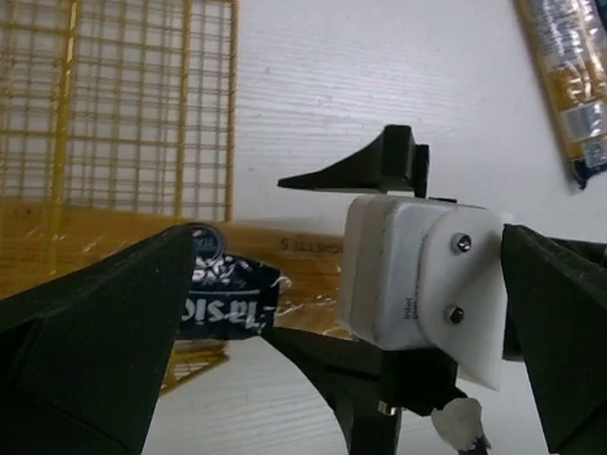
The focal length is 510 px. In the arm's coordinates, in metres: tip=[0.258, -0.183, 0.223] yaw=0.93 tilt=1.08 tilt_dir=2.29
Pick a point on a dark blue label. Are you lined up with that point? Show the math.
Dark blue label: at (233, 297)
Going straight down, the gripper lands at: (247, 247)
Offset right in the image ≈ -0.009 m
Offset up in the image ≈ -0.030 m
Image right, in the arm's axes = (cos(yaw), sin(yaw)) = (cos(0.93), sin(0.93)) = (0.598, 0.802)
Image up, in the arm's axes = (-sin(yaw), cos(yaw)) = (-0.802, 0.598)
Move = offset right × image right + offset up × image up = -0.009 × (0.598, 0.802) + (-0.030) × (-0.802, 0.598) = (0.019, -0.025) m
Goal = tip + move = (0.258, -0.183) + (0.019, -0.025) = (0.277, -0.208) m
Distance to move = √(0.019² + (-0.025)²) = 0.031 m
Lined up (within 0.02 m)? 0.031 ≥ 0.02, so no
